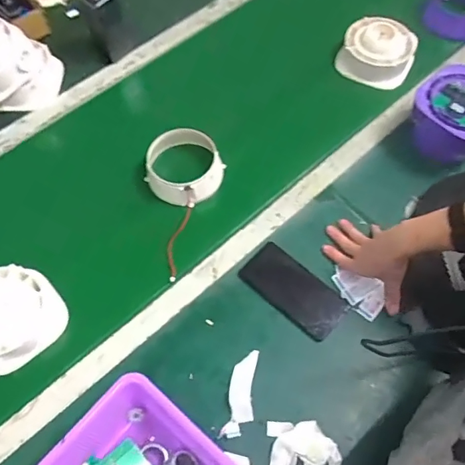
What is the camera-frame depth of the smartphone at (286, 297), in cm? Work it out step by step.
Opposite edges: (253, 256), (336, 325)
True size parallel to the image plane ≈ 16.4 cm
Size in the image = √((336 - 253)² + (325 - 256)²) = 108 px
Focal length ≈ 480 px
Depth = focal length × true size / size in the image = 480 × 16.4 / 108 = 72.9 cm
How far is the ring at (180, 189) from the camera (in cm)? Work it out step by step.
Opposite edges: (145, 167), (225, 167)
True size parallel to the image plane ≈ 13.5 cm
Size in the image = 225 - 145 = 80 px
Depth = focal length × true size / size in the image = 480 × 13.5 / 80 = 81.0 cm
